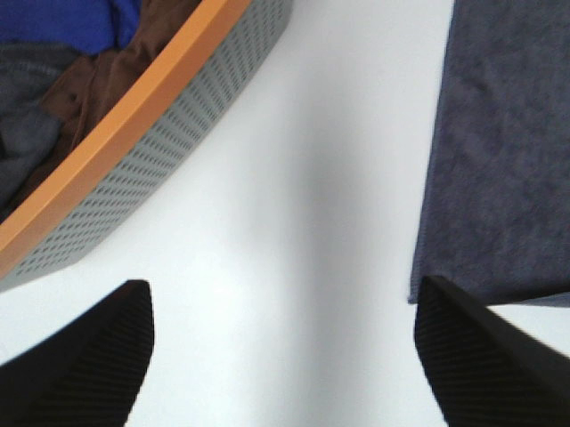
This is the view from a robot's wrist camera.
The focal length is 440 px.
Q1. gripper to the dark charcoal towel at (495, 236): go left or go right?
A1. Pretty sure it's right.

Q2. How deep is the dark charcoal towel at (495, 236) relative to the fingertips, in the gripper's pointing direction? In inches, please.
A2. Roughly 9.7 inches ahead of the tips.

